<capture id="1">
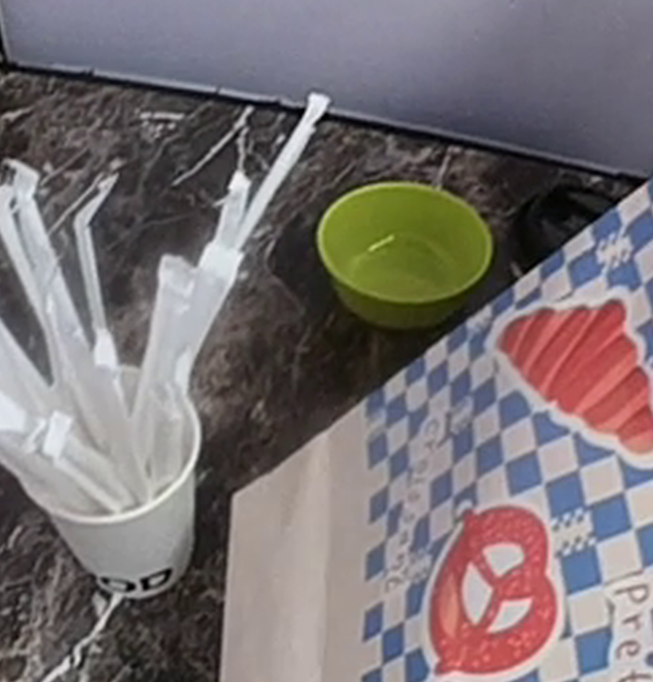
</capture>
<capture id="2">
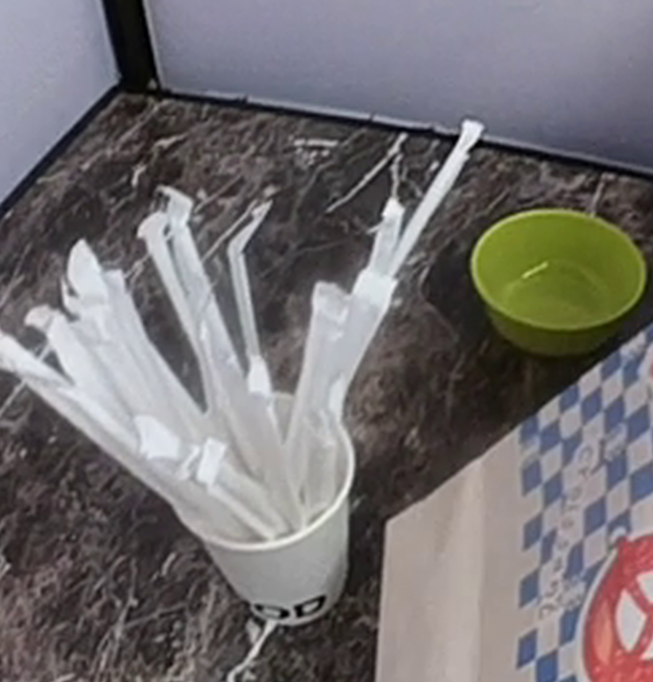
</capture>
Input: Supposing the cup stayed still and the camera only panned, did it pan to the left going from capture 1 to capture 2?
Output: Yes.
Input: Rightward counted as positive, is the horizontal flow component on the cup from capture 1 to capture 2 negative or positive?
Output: Positive.
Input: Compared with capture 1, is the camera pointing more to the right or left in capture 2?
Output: Left.
